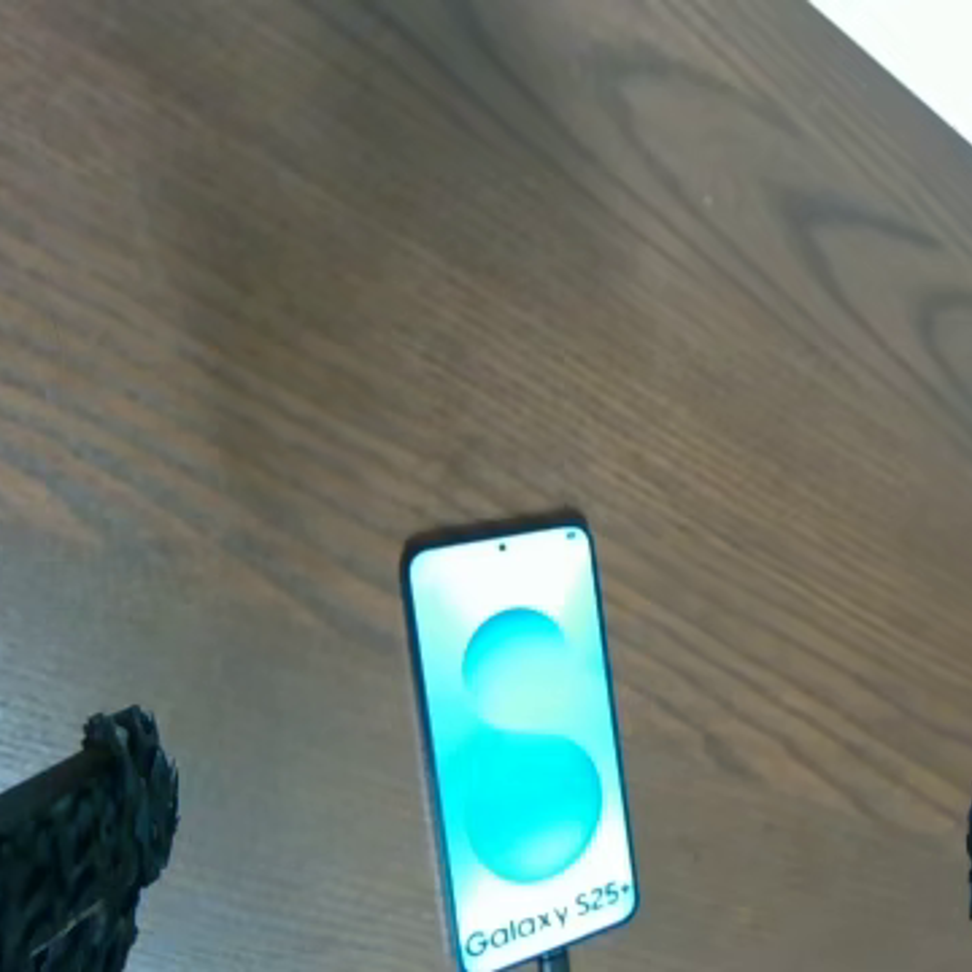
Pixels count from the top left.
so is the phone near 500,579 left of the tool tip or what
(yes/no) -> yes
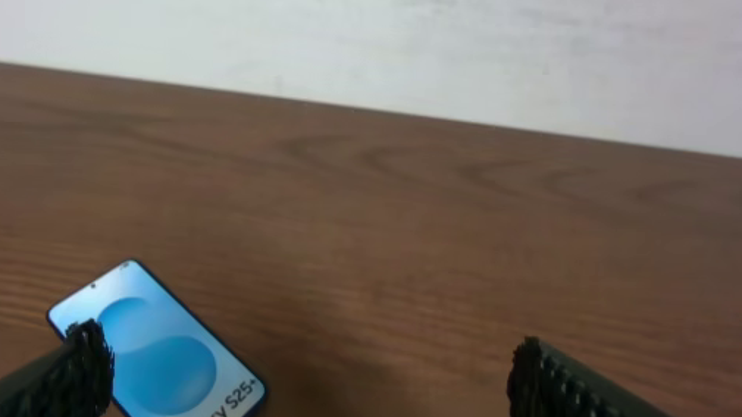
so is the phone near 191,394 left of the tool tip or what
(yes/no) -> yes
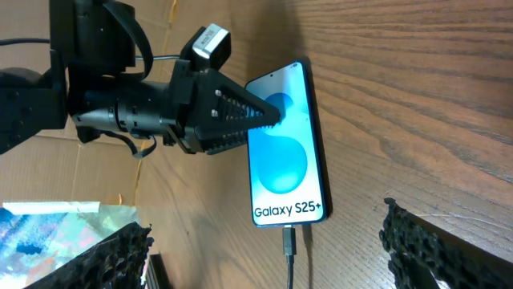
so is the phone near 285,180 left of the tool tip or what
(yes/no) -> no
